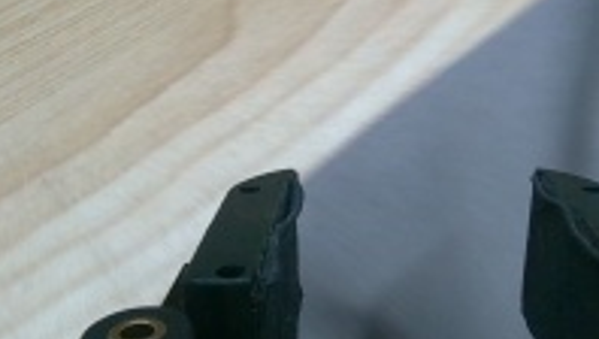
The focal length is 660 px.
### Under 7.7 inches from the camera, the spot at pixel 337,240?
yes

### Find the depth of the spot at pixel 497,49.
7 inches

### Which is further off, the spot at pixel 328,273 or the spot at pixel 285,46?
the spot at pixel 285,46

### What is the direct line distance between the spot at pixel 506,264 and the spot at pixel 198,31?
4 inches

### Which is the far one, the spot at pixel 198,31 or the spot at pixel 506,264?
the spot at pixel 198,31

### How much distance separates the camera from the spot at pixel 107,228?
6 inches

